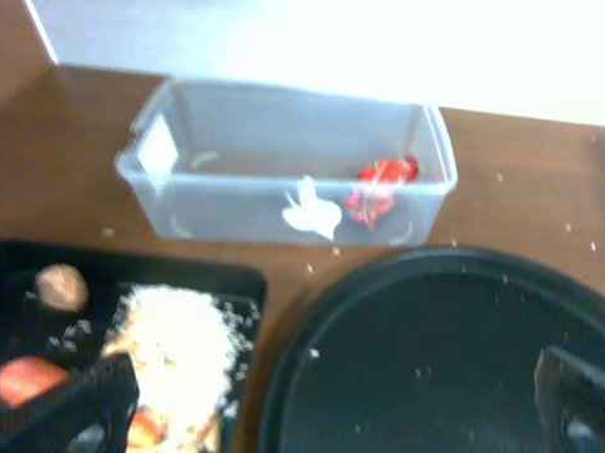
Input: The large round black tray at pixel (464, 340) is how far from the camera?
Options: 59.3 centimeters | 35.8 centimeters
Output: 35.8 centimeters
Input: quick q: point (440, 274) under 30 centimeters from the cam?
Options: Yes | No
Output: No
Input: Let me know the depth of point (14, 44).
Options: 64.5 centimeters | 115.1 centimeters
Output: 64.5 centimeters
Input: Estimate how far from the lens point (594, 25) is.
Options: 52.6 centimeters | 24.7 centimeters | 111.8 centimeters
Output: 52.6 centimeters
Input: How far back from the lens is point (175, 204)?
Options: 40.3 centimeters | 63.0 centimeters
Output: 40.3 centimeters
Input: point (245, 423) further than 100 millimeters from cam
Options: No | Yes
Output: Yes
